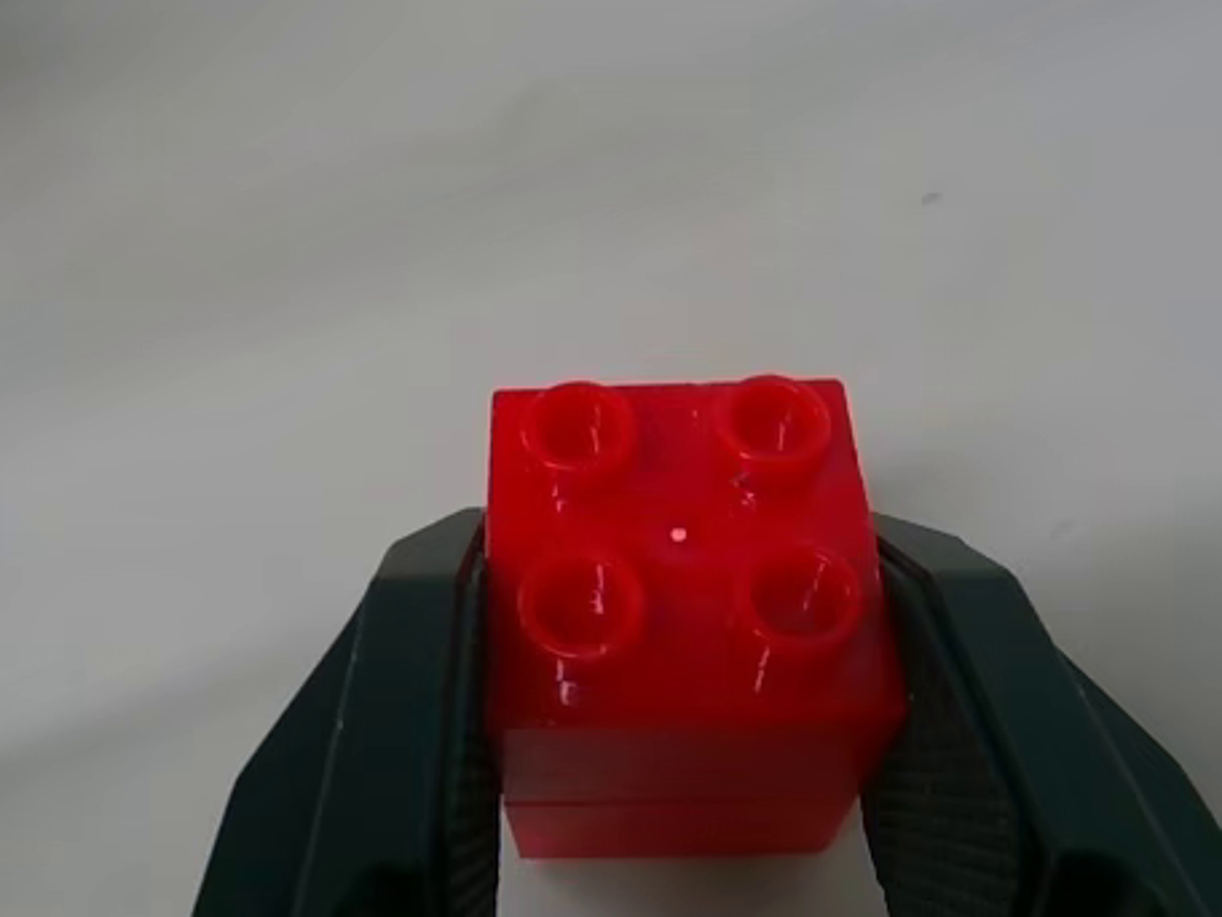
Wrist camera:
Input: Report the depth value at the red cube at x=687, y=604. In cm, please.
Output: 7.7 centimetres
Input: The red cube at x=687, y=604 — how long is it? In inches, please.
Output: 1.6 inches
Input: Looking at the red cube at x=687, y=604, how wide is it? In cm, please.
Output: 2.9 centimetres
